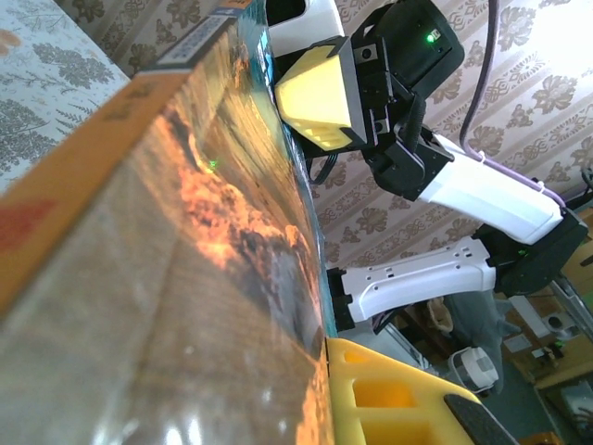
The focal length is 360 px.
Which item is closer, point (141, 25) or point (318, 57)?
point (318, 57)

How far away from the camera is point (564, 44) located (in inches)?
23.83

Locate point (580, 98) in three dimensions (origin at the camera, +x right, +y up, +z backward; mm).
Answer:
(500, 221, -637)

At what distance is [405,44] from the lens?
0.268 meters

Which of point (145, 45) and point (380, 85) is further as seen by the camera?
point (145, 45)

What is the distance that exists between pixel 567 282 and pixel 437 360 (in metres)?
0.619

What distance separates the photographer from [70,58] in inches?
23.07

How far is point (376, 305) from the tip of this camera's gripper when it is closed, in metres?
0.410

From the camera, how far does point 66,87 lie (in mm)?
540

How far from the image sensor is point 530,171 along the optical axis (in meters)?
0.705

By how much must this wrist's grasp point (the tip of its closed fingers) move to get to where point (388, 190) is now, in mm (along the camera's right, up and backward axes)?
(81, 65, -244)

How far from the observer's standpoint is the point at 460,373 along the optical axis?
82.2 centimetres

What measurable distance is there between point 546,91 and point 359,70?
59.8 cm

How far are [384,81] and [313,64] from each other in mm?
68

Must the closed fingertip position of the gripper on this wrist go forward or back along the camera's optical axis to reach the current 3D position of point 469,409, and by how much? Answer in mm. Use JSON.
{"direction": "back", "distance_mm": 35}

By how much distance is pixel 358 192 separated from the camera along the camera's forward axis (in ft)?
2.538

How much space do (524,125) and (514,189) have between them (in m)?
0.378

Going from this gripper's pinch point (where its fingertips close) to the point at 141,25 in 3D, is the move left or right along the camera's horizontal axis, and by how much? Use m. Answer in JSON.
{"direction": "left", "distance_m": 0.310}

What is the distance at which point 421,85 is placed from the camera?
292 mm

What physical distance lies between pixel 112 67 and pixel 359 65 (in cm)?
61.7

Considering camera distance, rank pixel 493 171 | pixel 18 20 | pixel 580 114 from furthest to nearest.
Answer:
1. pixel 580 114
2. pixel 18 20
3. pixel 493 171

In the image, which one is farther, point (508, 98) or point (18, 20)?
point (508, 98)

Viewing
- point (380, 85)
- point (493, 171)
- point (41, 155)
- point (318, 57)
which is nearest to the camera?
point (318, 57)

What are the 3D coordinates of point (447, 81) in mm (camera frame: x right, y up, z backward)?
(272, 260, -657)

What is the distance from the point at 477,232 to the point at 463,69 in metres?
0.341

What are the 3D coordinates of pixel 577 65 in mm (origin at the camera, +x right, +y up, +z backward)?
(478, 271, -615)

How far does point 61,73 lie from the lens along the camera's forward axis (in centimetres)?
55.0
